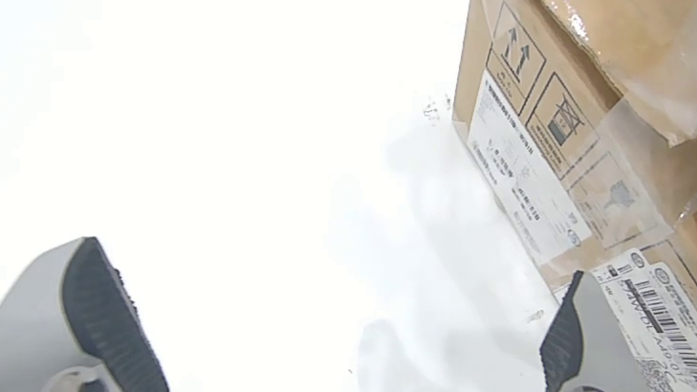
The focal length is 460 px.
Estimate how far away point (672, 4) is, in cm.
15.7
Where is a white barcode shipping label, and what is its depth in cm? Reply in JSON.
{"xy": [691, 377], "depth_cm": 19.5}
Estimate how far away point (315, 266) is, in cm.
33.5
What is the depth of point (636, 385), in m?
0.089
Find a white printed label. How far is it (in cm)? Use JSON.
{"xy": [547, 219], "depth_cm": 25.8}
